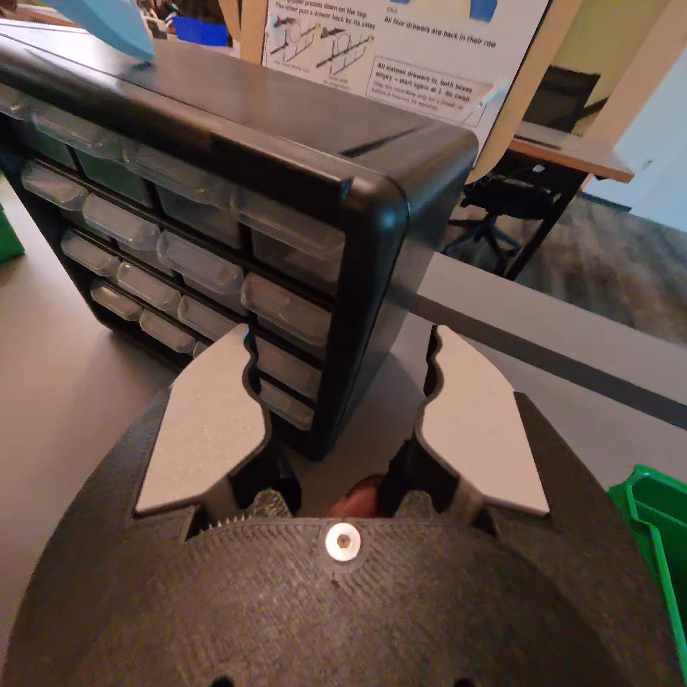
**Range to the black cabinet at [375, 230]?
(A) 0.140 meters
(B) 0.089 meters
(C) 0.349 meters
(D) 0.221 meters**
B

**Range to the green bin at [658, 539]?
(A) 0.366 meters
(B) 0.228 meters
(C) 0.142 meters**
C

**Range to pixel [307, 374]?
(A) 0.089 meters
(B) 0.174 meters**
B

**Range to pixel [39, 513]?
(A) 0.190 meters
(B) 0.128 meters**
A

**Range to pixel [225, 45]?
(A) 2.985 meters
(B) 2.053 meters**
B

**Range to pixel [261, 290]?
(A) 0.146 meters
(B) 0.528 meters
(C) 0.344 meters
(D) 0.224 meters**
A

